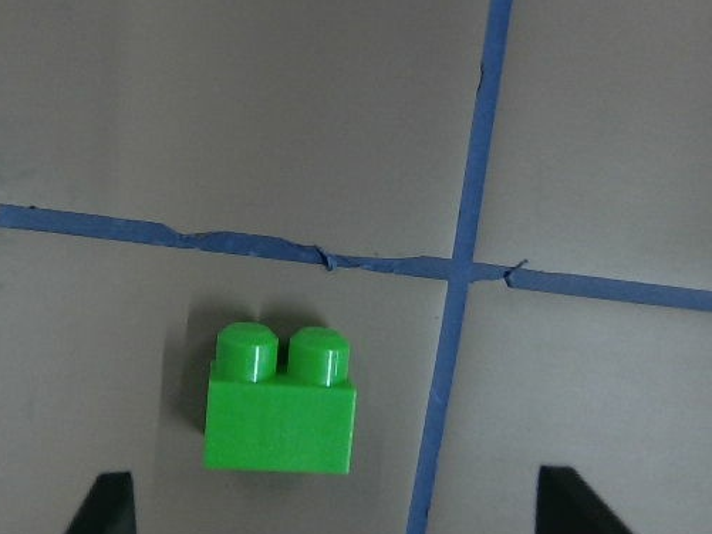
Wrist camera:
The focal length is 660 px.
What is the Euclidean distance from the gripper fingertips to the green block at [274, 421]? A rough figure will do. Spell it out.
Twelve centimetres.
